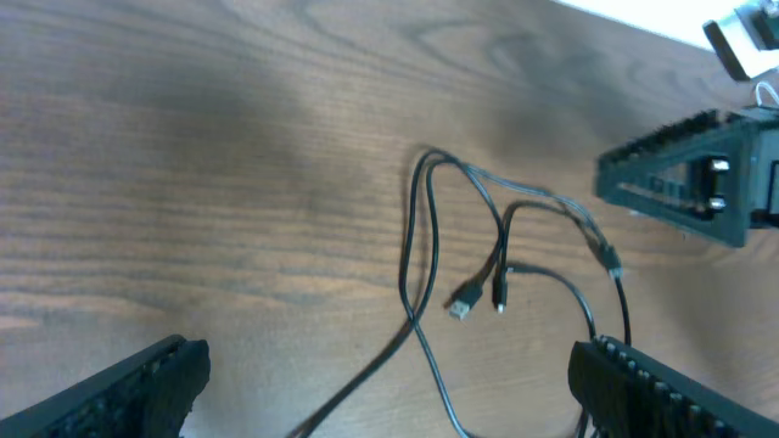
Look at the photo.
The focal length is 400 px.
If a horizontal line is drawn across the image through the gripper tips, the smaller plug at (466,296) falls above it.
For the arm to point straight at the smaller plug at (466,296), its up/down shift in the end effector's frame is 0.128 meters down.
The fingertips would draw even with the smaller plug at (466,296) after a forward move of 0.194 meters.
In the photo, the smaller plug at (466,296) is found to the right of the gripper.
